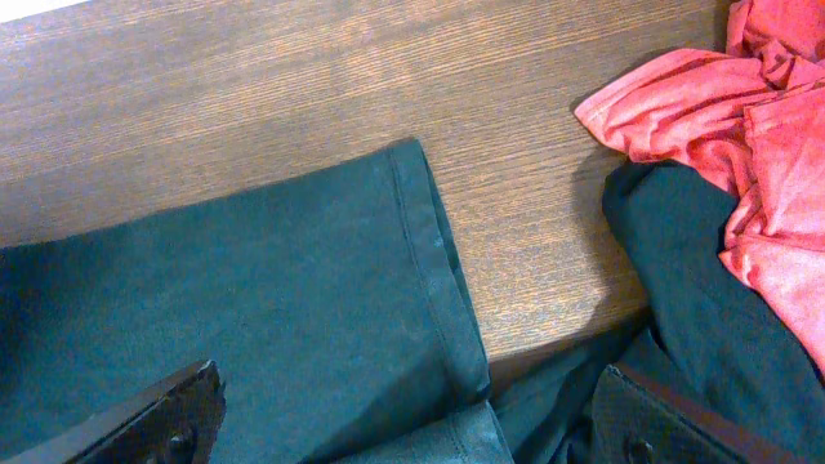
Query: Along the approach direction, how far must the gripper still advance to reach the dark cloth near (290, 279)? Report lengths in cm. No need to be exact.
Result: 18 cm more.
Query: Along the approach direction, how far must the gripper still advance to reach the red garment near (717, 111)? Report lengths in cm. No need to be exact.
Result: 21 cm more.
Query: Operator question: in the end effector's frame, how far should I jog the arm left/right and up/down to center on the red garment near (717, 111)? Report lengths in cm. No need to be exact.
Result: Go 20 cm right and 3 cm up.
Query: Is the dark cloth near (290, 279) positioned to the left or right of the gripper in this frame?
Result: It's left for the dark cloth near (290, 279).
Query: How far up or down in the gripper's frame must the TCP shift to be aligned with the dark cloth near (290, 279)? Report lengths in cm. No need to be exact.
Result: The gripper should go 8 cm down.
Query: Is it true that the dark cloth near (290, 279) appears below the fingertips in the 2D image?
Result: No.
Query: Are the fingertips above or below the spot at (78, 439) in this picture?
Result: In the picture, the fingertips are above the spot at (78, 439).
